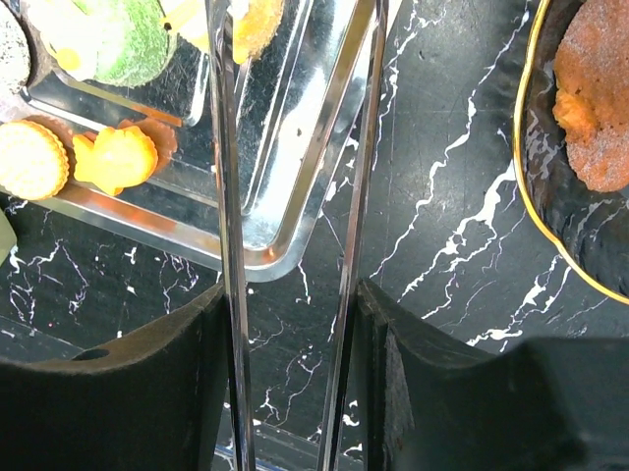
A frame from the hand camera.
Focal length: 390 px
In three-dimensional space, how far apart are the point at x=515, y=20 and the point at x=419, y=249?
around 13.1 centimeters

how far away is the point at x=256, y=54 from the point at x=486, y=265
around 18.5 centimeters

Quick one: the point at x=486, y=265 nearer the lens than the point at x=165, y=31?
no

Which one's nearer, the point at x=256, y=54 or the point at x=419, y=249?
the point at x=256, y=54

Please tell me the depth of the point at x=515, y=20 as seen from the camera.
around 17.8 centimeters

